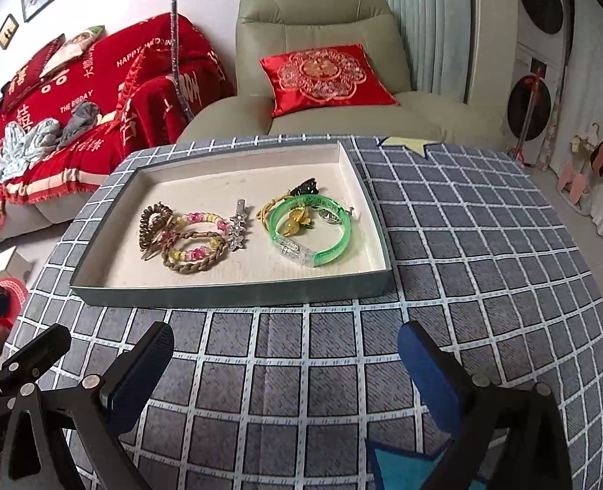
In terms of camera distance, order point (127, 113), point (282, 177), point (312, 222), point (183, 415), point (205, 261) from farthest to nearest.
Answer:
point (127, 113)
point (282, 177)
point (312, 222)
point (205, 261)
point (183, 415)

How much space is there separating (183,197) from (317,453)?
0.306m

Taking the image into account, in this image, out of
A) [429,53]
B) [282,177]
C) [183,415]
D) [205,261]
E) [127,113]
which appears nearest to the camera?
[183,415]

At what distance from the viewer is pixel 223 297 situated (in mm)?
193

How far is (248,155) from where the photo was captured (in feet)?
1.076

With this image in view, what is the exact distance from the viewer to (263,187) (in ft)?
1.023

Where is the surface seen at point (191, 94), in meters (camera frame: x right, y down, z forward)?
(-0.458, -0.648, 0.932)

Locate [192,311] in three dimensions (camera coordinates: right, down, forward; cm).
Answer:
(-9.0, 5.6, 20.5)

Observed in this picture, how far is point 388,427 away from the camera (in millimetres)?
138

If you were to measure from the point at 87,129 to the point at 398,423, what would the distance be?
160.8cm

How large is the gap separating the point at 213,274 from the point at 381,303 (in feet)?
0.480

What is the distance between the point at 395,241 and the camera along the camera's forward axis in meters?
0.247

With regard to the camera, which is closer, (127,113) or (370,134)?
(370,134)

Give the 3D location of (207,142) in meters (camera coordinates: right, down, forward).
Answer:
(-0.163, -0.181, 0.423)

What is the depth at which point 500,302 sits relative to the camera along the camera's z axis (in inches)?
7.52

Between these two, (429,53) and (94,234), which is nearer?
(94,234)

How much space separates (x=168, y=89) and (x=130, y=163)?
0.493 m

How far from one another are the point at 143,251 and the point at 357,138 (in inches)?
13.90

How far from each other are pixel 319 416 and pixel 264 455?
1.77 inches

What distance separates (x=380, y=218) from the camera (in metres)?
0.270

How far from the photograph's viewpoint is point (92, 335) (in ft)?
0.603

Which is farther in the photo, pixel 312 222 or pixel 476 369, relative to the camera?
pixel 312 222

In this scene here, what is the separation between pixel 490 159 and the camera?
367 millimetres
